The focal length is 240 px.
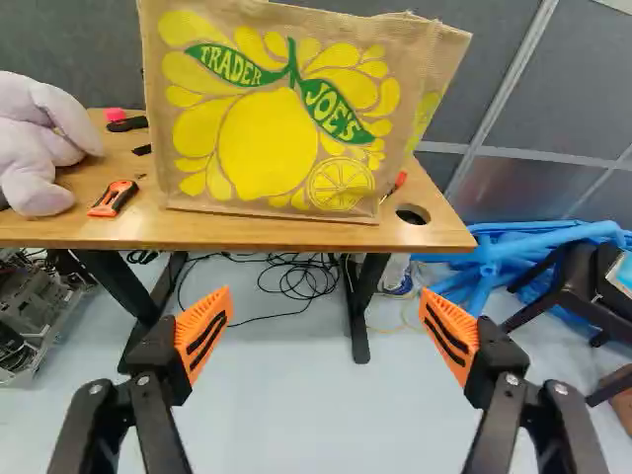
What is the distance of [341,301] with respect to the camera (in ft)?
3.86

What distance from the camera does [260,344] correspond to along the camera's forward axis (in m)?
0.99

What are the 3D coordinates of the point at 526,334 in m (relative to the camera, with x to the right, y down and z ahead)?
(0.980, 0.432, 1.124)

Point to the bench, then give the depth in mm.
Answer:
(296,234), 446 mm

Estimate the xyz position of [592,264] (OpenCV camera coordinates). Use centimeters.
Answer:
(100.2, 7.0, 85.1)

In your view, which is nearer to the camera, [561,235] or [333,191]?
[333,191]

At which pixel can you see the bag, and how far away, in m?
[277,119], 0.396 m

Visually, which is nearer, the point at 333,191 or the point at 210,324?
the point at 210,324

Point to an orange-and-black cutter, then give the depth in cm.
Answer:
(114, 197), 43.3 cm

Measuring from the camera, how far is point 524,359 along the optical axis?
0.11 meters

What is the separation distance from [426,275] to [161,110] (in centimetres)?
133.0

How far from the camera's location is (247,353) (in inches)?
37.89

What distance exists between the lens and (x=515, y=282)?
1264 millimetres

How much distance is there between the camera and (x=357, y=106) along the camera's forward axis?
37.5 centimetres

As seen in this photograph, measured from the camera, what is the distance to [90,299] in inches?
41.51

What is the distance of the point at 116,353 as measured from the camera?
2.987 ft

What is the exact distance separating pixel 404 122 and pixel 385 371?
92.7 centimetres

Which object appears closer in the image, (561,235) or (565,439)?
(565,439)

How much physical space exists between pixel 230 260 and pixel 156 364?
4.180 ft

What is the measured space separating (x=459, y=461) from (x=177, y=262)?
144.1 centimetres
